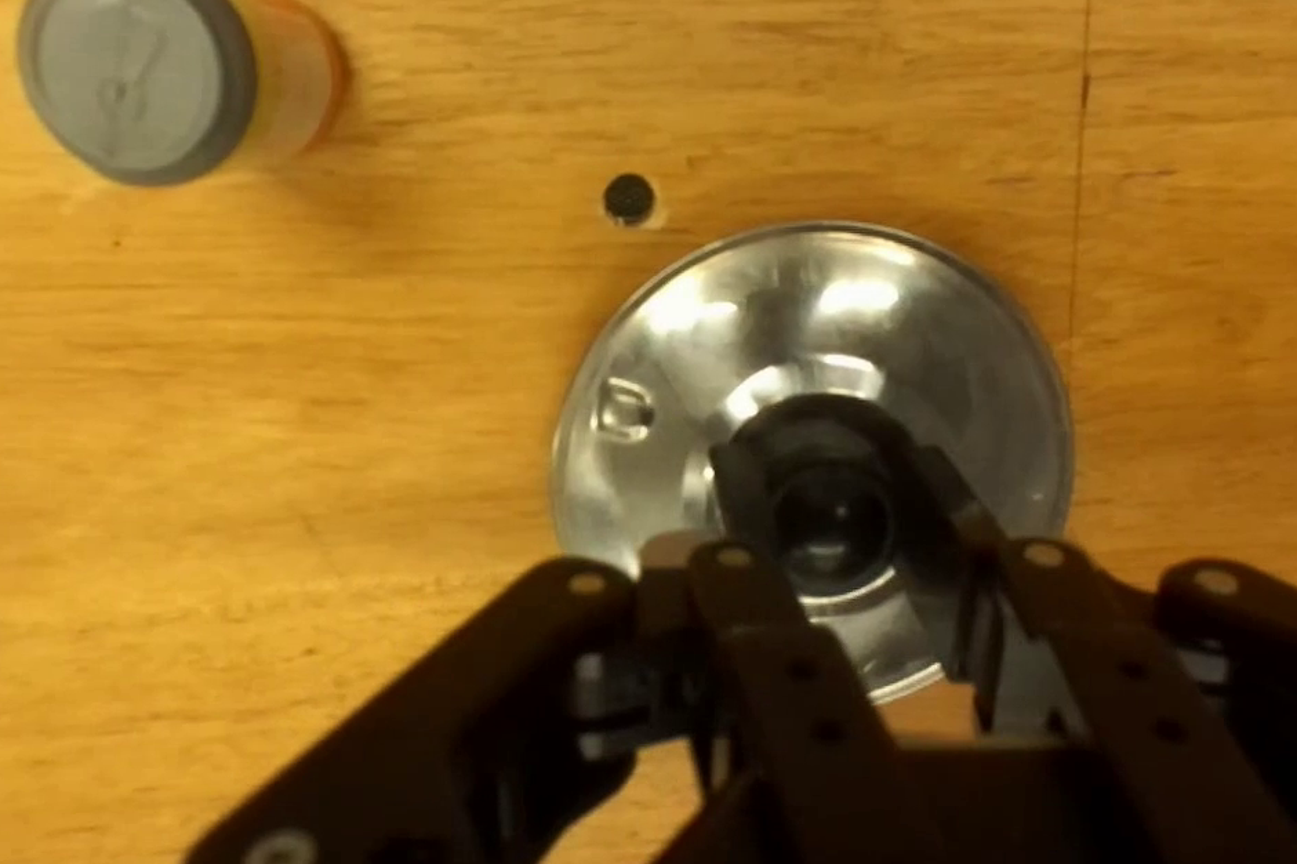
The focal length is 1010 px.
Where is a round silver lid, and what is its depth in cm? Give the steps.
Pixel: (824, 305)
Opposite edges: (561, 414), (1055, 367)
Size in pixels = sqrt((1055 - 561)^2 + (414 - 367)^2) = 496 px
Real size: about 8.6 cm
Distance = focal length * real size / size in pixels = 1010 * 8.6 / 496 = 17.5 cm
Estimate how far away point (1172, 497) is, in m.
0.194
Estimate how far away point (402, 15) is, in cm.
16.9
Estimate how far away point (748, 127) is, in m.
0.174
